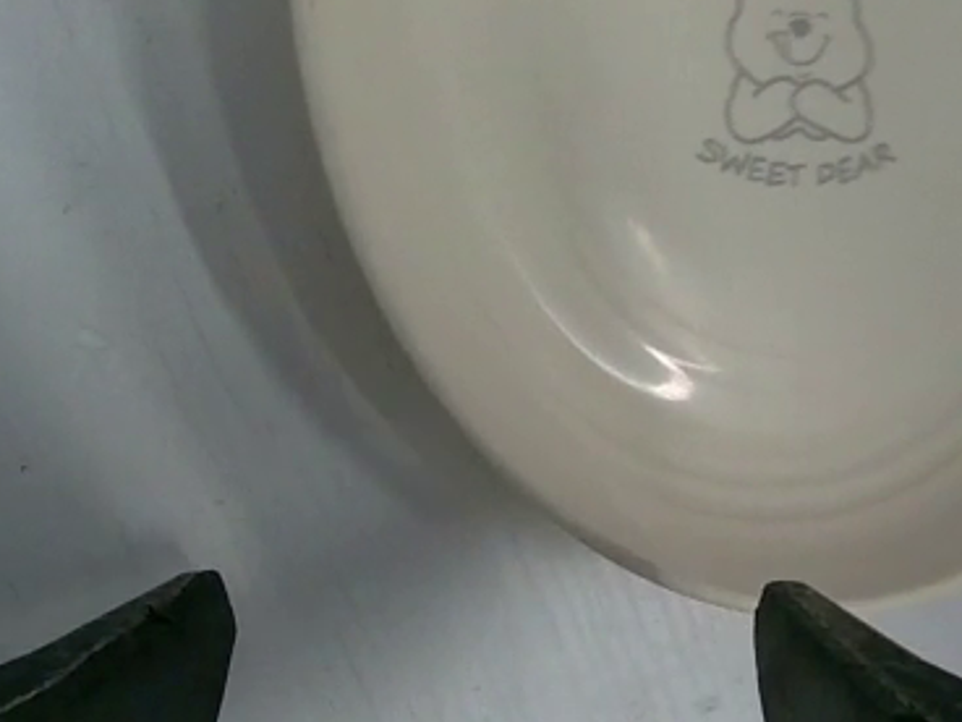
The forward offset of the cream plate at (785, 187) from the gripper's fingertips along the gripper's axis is 8.4 cm.
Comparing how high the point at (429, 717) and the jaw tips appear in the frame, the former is lower.
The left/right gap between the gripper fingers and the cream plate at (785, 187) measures 5.4 cm to the right.
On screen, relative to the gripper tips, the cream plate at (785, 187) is higher.
